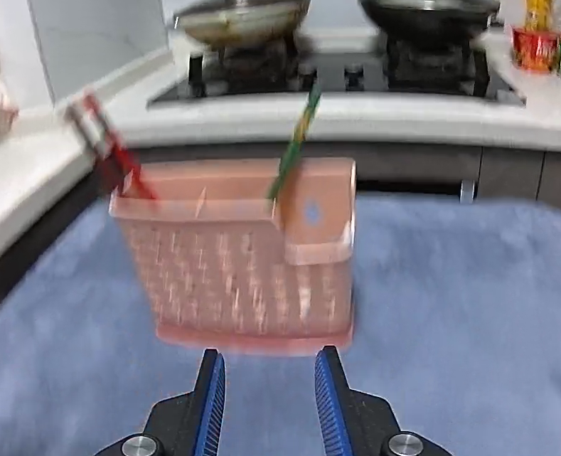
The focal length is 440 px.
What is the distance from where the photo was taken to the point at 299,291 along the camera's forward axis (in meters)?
0.34

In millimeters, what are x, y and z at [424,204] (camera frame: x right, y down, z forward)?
(186, -32, 548)

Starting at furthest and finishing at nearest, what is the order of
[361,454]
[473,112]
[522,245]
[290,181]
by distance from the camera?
[473,112] > [522,245] > [290,181] > [361,454]

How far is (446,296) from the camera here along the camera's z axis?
409 millimetres

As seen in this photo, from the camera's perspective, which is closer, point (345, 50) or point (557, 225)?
point (557, 225)

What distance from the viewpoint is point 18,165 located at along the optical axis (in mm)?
699

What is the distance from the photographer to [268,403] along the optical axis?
1.090 ft

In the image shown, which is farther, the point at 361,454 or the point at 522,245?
the point at 522,245

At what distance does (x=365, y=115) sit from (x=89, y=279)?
48.7 cm

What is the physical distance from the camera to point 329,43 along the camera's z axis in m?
1.16

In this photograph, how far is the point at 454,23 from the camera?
74.9cm

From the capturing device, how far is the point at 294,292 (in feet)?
1.11

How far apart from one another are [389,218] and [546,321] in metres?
0.23

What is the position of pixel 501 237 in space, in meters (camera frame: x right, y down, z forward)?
(0.261, 0.008, 0.475)

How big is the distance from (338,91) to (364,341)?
1.867 feet

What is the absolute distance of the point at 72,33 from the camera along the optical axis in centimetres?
83.3

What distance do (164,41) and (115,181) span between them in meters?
1.08

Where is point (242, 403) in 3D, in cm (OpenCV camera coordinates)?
(-3.0, 14.1, 33.4)

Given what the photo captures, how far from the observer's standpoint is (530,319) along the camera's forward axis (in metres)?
0.37

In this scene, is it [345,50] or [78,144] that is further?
[345,50]

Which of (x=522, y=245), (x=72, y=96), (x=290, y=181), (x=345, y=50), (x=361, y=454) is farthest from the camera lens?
(x=345, y=50)

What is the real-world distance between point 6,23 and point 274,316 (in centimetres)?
82.7

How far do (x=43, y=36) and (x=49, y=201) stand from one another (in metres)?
0.39
